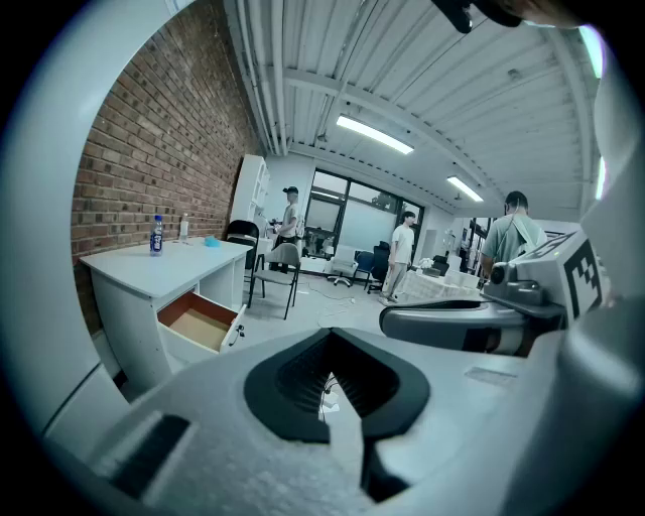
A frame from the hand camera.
Query: Give me the depth of the spot at 324,126. Measure in meters.
Result: 2.20 m.
Query: What's the camera depth reading for the spot at 351,234, in meters?
Result: Roughly 3.90 m.
Query: distance camera the spot at 263,293
Measure in meters.
Result: 1.90 m.
Query: Does the spot at 275,147 or the spot at 306,313 sit farther from the camera?
Result: The spot at 275,147 is further.
Query: I need to know: is the spot at 386,145 over 4 m from the camera? Yes or no?
Result: No.
Query: At what distance from the camera does the spot at 308,136 appear, in meters?
Result: I'd estimate 2.69 m.
Query: For the log: distance between the spot at 324,126 and the spot at 263,293, in meters?
Result: I'd say 2.93 m.
